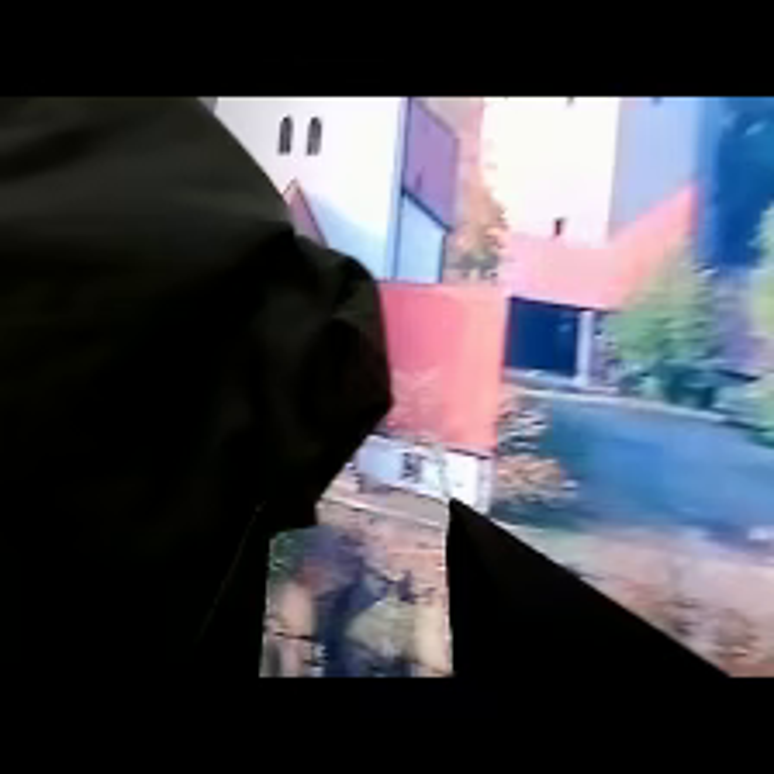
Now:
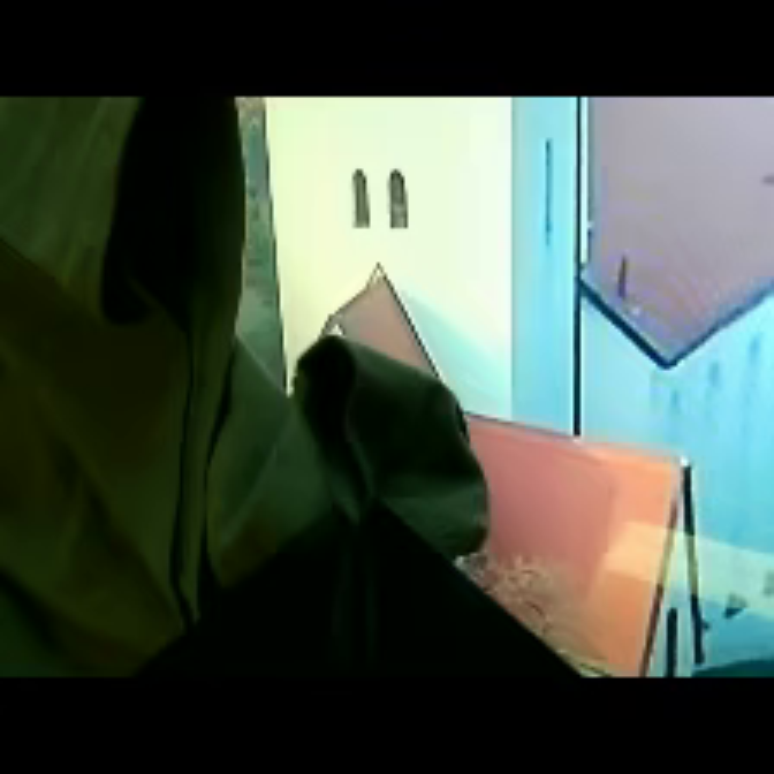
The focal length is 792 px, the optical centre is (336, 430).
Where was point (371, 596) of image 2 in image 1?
on the gripper
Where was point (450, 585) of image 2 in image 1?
on the gripper
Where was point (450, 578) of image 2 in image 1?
on the gripper
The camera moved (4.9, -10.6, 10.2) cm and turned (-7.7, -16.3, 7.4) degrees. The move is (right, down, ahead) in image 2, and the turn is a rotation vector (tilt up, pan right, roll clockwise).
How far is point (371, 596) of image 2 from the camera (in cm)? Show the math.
Same point in image 1: it moves with the camera, so can't triangulate
Estimated depth ≈ 12.7 cm
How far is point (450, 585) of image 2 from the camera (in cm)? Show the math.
Same point in image 1: it moves with the camera, so can't triangulate
Estimated depth ≈ 12.2 cm
